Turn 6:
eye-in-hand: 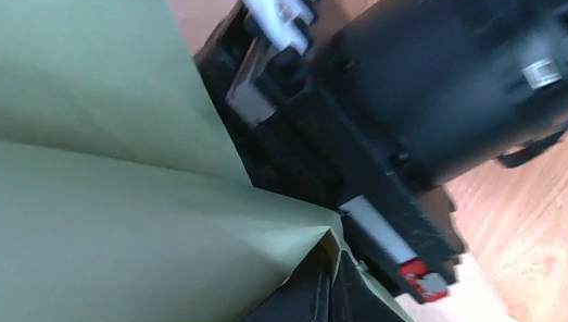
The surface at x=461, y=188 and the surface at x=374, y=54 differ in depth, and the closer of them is the surface at x=374, y=54.
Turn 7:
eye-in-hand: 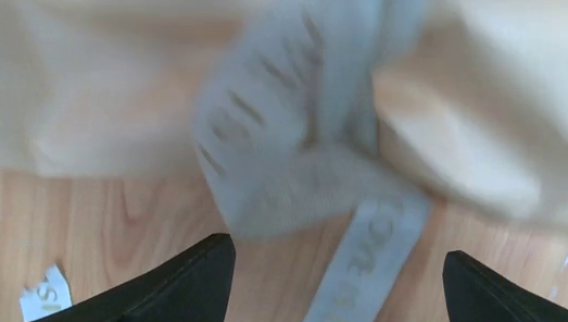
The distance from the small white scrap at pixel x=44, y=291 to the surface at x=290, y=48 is 0.154 metres.
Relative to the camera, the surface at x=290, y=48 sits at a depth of 0.146 metres.
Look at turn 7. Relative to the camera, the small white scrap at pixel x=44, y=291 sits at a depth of 0.211 metres.
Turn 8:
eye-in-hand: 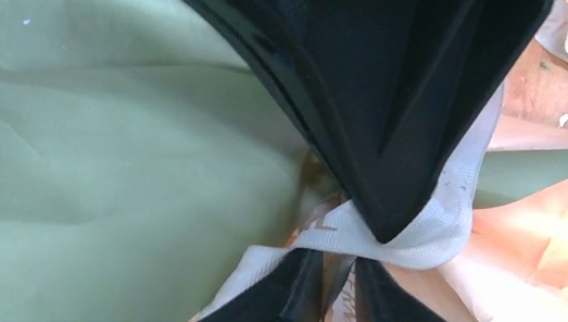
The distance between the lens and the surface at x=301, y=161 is 0.147 metres.
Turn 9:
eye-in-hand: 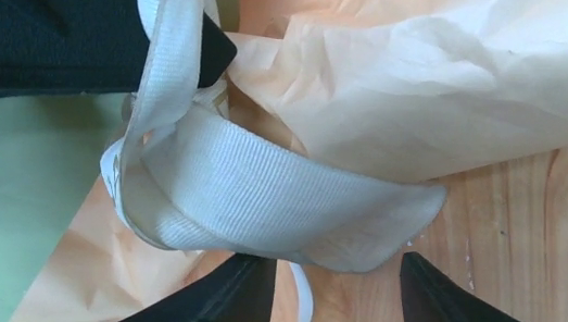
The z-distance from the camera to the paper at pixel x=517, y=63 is 0.087 metres.
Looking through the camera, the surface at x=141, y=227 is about 0.113 metres away.
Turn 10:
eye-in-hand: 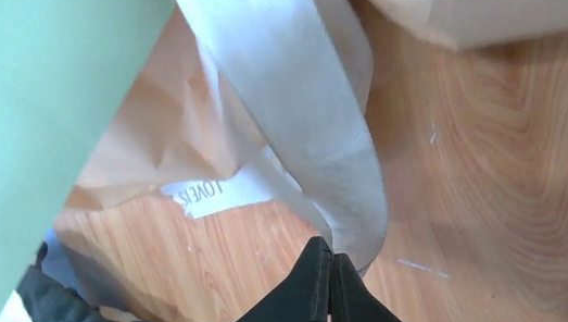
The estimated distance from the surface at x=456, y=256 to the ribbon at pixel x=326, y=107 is 0.079 metres.
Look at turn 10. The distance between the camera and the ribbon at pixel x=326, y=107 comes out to 0.123 metres.
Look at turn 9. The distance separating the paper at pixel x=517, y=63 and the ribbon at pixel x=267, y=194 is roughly 0.059 metres.
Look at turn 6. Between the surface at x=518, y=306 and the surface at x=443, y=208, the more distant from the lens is the surface at x=518, y=306.
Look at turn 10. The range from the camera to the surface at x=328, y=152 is 0.129 metres.
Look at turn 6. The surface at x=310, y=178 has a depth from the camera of 0.131 metres.
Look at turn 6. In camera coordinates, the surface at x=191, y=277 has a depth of 0.119 metres.
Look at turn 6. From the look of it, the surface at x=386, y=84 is 0.117 metres from the camera.
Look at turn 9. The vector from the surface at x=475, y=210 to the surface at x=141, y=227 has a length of 0.101 metres.
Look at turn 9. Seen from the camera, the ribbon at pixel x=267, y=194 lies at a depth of 0.109 metres.
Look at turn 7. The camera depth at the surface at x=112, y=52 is 0.176 metres.
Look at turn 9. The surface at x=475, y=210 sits 0.147 metres from the camera.
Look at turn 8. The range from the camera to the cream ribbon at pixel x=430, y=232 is 0.129 metres.
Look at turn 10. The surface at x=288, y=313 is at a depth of 0.088 metres.
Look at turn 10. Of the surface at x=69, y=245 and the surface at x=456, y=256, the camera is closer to the surface at x=456, y=256.
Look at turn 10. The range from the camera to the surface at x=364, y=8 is 0.150 metres.
